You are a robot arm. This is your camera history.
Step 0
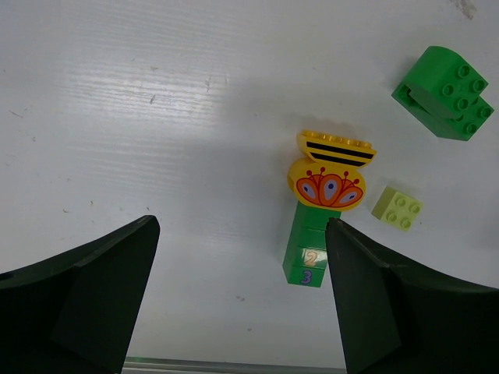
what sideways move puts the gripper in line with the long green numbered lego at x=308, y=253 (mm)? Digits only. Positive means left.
-59
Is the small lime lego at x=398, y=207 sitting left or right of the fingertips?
right
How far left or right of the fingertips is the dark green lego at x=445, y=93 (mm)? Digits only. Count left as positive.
-145
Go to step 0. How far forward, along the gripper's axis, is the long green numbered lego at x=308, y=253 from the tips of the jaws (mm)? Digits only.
50
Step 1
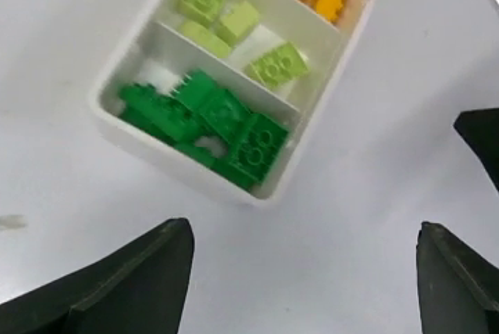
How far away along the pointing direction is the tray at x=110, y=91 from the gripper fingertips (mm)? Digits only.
197
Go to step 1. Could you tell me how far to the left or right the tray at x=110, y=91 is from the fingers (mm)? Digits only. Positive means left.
137
